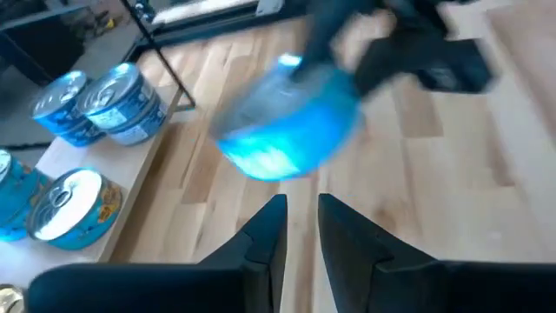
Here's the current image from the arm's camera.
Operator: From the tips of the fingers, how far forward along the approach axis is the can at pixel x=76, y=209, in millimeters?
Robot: 149 millimeters
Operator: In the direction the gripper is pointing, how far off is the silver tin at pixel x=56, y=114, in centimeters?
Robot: 25.2 centimeters
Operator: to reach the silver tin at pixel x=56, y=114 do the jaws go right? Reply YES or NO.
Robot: NO
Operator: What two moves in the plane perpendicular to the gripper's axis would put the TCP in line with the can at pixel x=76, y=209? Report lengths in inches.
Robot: Left 8.5 inches / down 3.5 inches
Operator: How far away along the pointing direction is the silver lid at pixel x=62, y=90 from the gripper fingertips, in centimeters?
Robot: 28.3 centimeters
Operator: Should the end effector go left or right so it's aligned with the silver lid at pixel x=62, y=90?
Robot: Left
